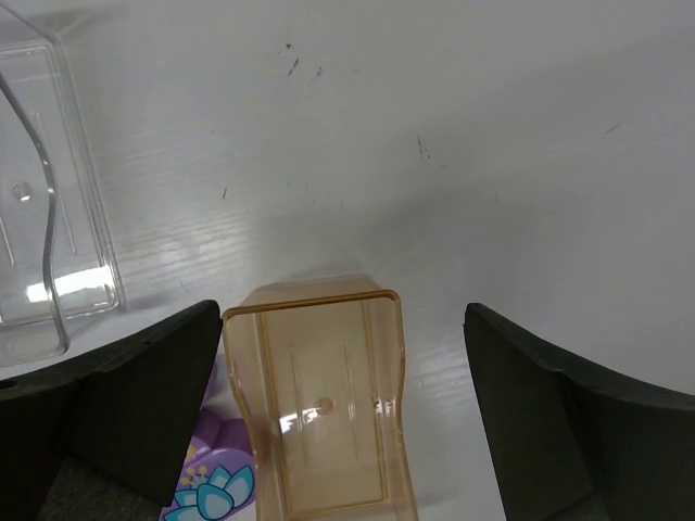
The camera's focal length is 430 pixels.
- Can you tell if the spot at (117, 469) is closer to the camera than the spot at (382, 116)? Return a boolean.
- true
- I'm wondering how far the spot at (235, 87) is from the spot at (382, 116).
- 8.4 centimeters
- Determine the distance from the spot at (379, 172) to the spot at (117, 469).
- 19.7 centimeters
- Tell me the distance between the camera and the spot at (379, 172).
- 24.9 centimeters
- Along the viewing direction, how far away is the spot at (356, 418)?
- 26.3 centimeters
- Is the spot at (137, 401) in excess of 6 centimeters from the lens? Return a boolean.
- true
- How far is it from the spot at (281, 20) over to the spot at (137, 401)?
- 21.6 centimeters
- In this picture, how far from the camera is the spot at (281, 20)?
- 23.5 centimeters
